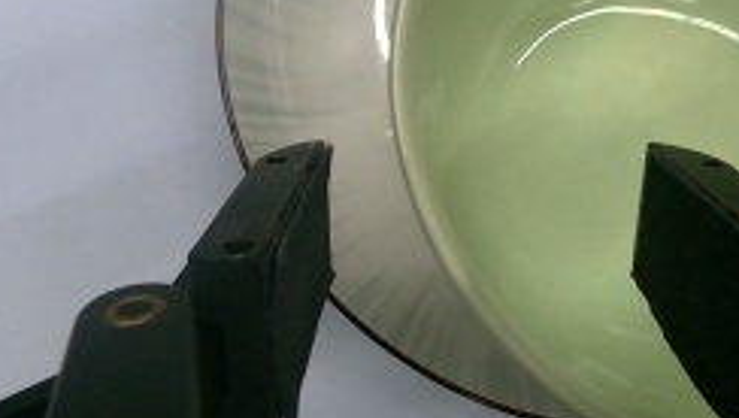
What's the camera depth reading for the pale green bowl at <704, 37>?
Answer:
16.6cm
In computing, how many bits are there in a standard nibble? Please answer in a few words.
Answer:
Four bits
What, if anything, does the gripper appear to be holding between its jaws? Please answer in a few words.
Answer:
Nothing clearly held
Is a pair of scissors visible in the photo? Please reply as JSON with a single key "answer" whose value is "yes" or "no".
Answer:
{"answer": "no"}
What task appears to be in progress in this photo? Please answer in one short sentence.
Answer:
The gripper appears to be positioned over the dishware, possibly to pick up or place something.
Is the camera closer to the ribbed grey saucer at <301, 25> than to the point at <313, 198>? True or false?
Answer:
False
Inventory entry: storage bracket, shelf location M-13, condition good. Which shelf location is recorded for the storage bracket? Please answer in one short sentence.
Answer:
The storage bracket is recorded at shelf location M-13.
